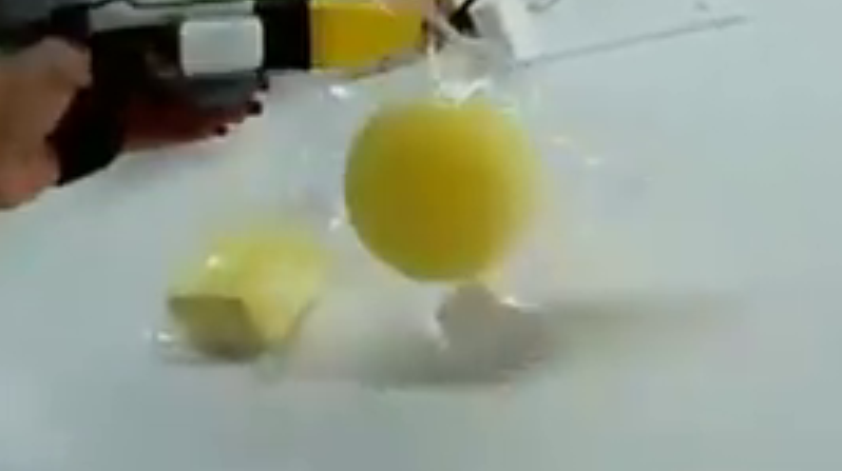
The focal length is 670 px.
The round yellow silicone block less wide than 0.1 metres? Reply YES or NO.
YES
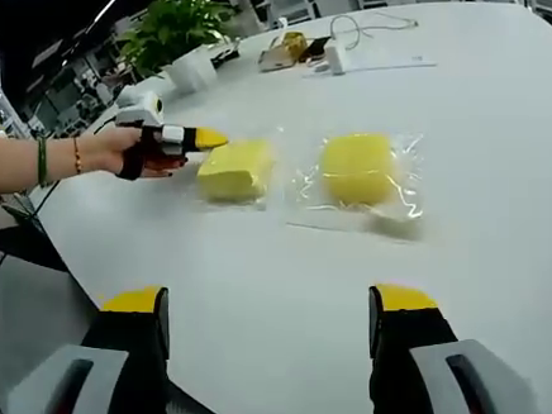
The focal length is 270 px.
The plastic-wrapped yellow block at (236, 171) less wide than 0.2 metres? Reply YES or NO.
YES
